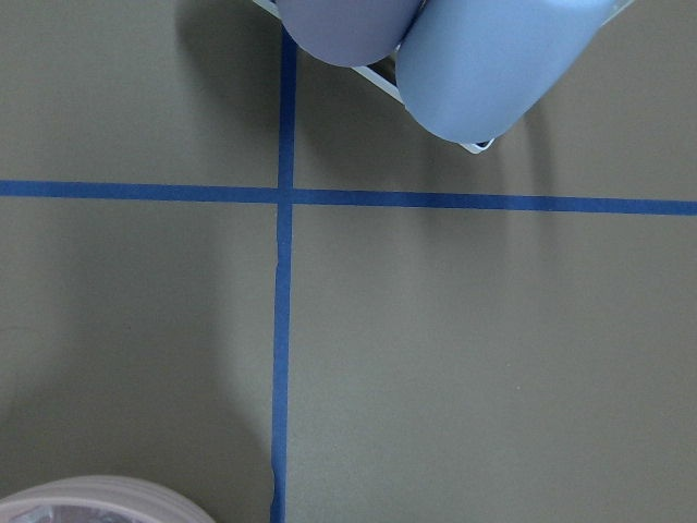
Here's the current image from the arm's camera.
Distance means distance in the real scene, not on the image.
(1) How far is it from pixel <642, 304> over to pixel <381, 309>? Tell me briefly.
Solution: About 7 inches.
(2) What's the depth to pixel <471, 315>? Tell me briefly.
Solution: Estimated at 14 inches.
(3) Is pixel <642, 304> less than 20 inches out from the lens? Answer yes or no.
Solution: yes
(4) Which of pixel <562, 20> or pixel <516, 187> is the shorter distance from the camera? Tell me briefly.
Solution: Going with pixel <562, 20>.
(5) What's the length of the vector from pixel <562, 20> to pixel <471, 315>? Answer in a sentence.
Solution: The distance is about 8 inches.
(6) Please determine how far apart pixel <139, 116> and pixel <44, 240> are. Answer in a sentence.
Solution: They're about 4 inches apart.
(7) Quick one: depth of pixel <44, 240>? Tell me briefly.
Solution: 13 inches or so.
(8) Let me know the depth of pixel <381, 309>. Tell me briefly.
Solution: Approximately 13 inches.
